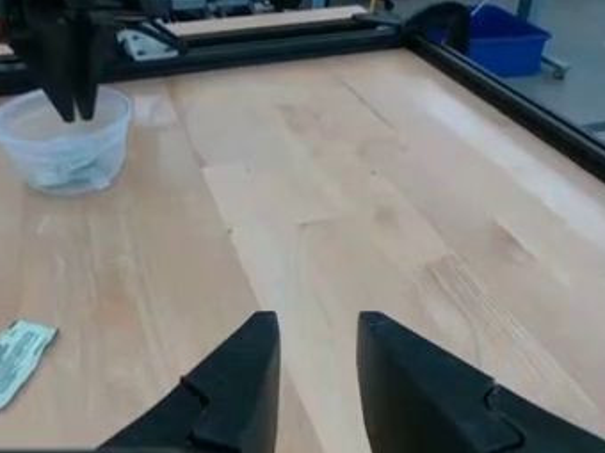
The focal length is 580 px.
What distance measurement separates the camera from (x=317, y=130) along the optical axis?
52.4 centimetres

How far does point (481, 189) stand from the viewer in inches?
18.02

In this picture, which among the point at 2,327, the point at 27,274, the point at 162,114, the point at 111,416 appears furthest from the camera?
the point at 162,114

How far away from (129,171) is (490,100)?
1.171 feet

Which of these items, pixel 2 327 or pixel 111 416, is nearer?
pixel 111 416

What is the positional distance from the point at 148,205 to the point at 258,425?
0.369 m

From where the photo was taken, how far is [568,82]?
2.690 metres

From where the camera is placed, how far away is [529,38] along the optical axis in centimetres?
261.0

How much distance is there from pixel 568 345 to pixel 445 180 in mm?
174

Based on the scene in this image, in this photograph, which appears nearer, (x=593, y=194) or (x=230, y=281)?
(x=230, y=281)

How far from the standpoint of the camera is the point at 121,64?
599mm

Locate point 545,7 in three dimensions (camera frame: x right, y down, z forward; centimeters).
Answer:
(146.3, -132.7, 359.8)

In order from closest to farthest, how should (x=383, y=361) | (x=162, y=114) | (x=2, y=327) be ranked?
(x=383, y=361) → (x=2, y=327) → (x=162, y=114)

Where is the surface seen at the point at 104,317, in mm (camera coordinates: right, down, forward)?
(-117, 53, 327)

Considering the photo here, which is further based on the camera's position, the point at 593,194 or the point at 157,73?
the point at 157,73

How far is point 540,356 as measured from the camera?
0.322 m

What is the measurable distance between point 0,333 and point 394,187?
294 millimetres

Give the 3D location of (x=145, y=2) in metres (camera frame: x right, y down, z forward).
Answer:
(-0.124, -0.176, 0.443)

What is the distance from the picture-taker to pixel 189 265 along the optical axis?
0.367m

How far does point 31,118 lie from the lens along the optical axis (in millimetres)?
438

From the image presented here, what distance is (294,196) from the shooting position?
437 millimetres

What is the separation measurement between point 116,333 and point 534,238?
285 mm

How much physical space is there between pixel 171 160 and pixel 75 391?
0.773 feet
